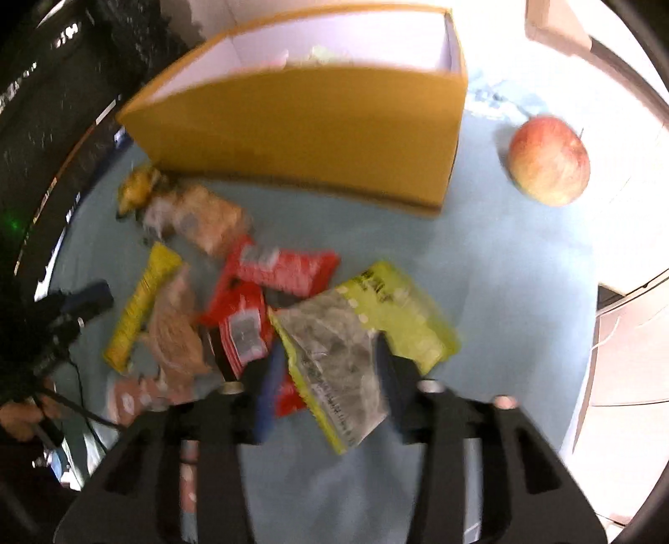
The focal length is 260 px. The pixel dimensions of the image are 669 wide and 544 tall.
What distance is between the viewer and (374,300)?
0.475 feet

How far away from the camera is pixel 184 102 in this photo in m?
0.13

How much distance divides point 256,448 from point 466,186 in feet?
0.86

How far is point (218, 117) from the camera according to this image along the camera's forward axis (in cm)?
14.3

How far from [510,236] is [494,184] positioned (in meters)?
0.05

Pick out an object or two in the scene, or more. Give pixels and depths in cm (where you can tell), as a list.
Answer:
- apple (549, 161)
- red packet (252, 301): 15.4 cm
- green-and-clear snack bag (335, 356)
- yellow-green seed packet (360, 335)
- blue tablecloth (502, 285): 15.4 cm
- yellow box (301, 134): 14.3 cm

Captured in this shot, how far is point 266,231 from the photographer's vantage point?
0.680 ft

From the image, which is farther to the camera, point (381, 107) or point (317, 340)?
point (317, 340)

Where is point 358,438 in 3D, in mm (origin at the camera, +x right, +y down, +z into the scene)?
(14, 85, 113)

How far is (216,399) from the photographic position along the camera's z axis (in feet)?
0.23

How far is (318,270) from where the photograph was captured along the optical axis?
15.9 cm

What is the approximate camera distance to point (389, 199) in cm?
18.0

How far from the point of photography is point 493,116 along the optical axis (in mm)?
216

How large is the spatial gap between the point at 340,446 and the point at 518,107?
38.8 cm

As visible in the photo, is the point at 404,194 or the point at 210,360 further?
the point at 404,194

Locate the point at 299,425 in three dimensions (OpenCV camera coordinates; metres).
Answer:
(-0.021, 0.100, 0.148)

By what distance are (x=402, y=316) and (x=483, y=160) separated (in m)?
0.17

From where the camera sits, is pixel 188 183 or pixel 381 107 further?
pixel 188 183
